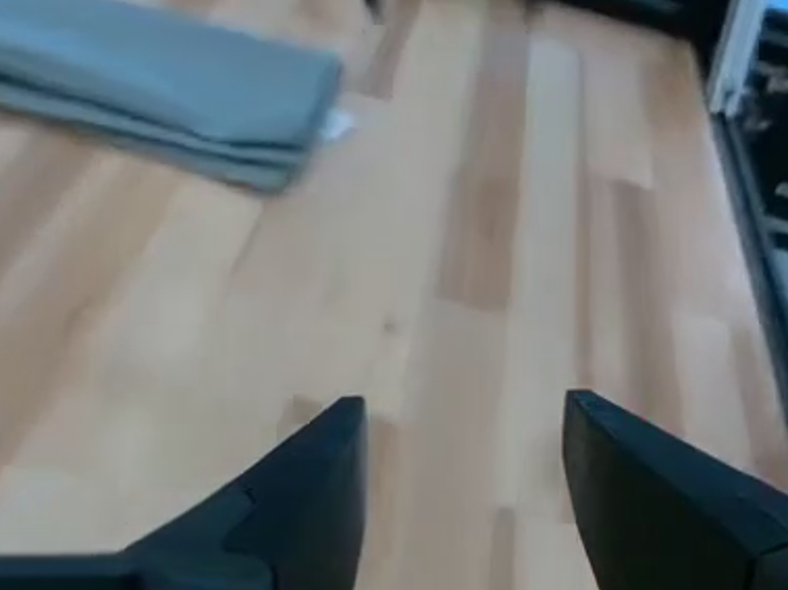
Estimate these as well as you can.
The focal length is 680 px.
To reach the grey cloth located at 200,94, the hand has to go left.
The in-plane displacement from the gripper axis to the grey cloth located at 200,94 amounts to 4.8 inches to the left and 1.5 inches up.
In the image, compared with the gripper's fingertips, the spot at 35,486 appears lower.
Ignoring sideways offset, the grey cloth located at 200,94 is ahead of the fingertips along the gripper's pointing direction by 11.5 inches.
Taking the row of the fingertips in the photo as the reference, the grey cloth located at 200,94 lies above it.
